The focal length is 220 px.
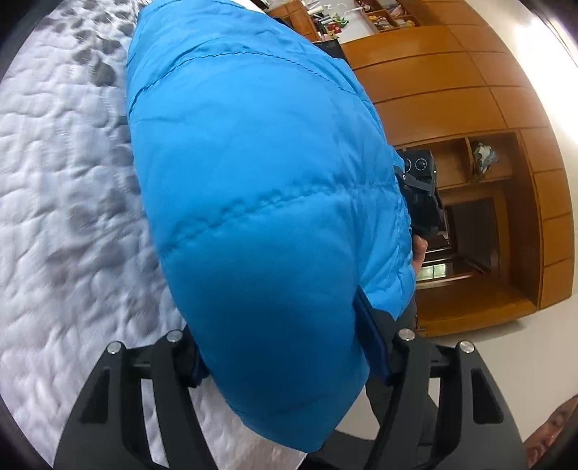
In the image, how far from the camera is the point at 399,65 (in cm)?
115.3

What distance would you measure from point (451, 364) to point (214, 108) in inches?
5.32

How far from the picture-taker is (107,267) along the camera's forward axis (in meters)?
0.093

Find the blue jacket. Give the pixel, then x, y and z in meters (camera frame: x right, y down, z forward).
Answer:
(260,202), at (-0.009, -0.011, 0.067)

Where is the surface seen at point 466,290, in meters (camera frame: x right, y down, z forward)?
(1.923, 0.579, 1.794)

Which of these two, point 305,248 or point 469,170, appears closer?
point 305,248

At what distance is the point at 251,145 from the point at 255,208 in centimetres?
2.1

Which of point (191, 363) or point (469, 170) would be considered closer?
point (191, 363)

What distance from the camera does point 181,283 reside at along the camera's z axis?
71 millimetres

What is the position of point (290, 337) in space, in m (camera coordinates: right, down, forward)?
(0.000, 0.037, 0.076)

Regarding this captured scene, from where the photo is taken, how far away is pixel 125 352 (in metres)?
0.065

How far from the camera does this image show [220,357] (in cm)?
7.4

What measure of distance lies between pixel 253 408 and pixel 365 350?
0.061m

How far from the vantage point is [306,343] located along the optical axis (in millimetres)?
79

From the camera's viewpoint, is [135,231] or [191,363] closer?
[191,363]

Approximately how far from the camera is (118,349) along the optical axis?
63 mm

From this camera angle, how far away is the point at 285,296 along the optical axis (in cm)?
7.3

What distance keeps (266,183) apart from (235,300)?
0.039 meters
